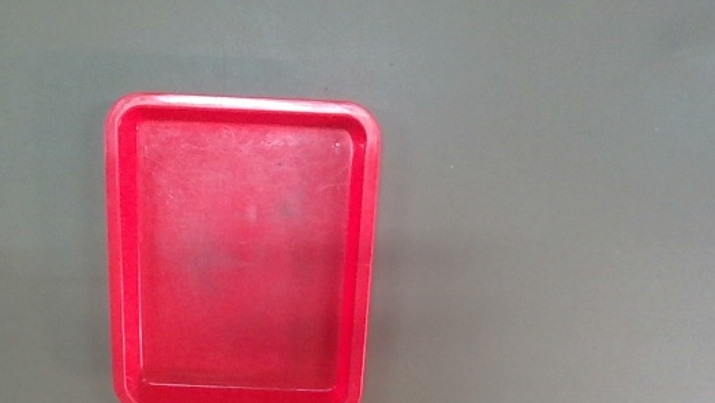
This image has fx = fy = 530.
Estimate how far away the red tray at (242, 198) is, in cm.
53.4
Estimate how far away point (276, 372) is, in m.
0.59
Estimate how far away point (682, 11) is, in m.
0.51
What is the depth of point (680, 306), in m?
0.58
